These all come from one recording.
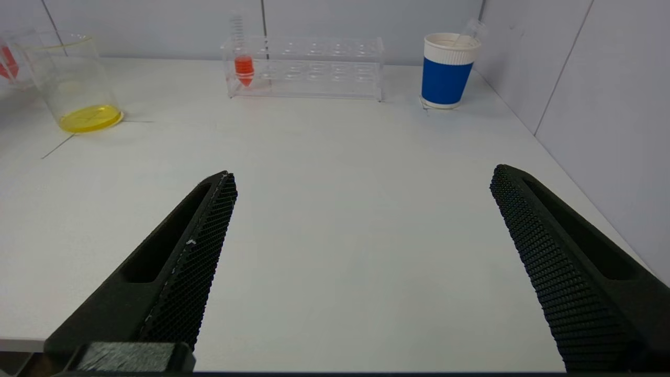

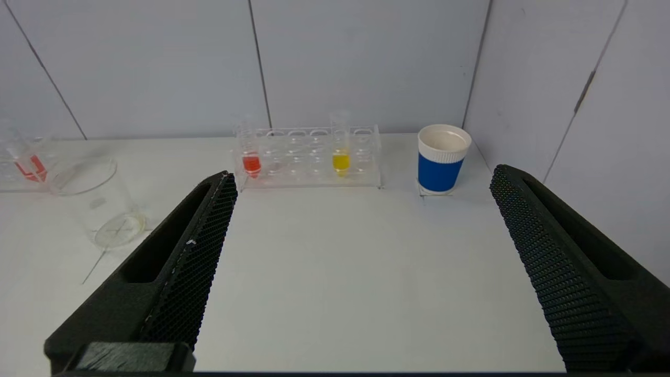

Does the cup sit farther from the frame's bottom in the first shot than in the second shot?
Yes

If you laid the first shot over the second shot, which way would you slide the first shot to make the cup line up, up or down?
Down

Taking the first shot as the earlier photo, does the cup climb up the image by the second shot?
No

